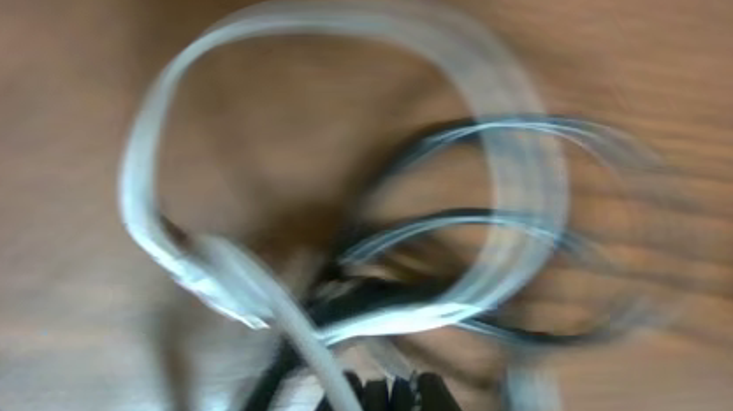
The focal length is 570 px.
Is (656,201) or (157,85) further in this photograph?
(656,201)

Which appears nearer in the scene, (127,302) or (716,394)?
(127,302)

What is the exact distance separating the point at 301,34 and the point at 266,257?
0.207ft

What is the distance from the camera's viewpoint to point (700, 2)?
18.5cm

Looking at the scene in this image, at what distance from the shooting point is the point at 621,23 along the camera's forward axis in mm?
179

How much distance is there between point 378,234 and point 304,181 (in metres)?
0.028

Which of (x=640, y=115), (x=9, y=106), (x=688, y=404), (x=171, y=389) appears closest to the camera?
(x=9, y=106)

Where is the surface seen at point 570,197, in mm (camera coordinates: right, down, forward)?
(68, -3, 187)

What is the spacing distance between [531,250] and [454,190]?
36mm

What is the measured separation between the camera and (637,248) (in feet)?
0.650

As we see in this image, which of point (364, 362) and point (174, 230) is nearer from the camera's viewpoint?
point (174, 230)

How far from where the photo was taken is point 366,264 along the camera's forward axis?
0.176 m

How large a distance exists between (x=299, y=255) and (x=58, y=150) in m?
0.068

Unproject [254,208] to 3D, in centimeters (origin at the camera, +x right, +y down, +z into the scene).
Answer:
(-3.1, 0.1, 16.2)

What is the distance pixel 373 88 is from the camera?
0.535 feet

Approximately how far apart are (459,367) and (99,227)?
11.9 centimetres

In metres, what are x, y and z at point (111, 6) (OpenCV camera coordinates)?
(-0.063, -0.049, 0.143)

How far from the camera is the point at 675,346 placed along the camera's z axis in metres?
0.212

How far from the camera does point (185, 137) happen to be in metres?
0.153

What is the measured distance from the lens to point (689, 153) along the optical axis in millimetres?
196

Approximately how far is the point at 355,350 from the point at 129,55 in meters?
0.107

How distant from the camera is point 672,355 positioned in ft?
0.697

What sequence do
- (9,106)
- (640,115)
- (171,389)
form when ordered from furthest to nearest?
(640,115), (171,389), (9,106)
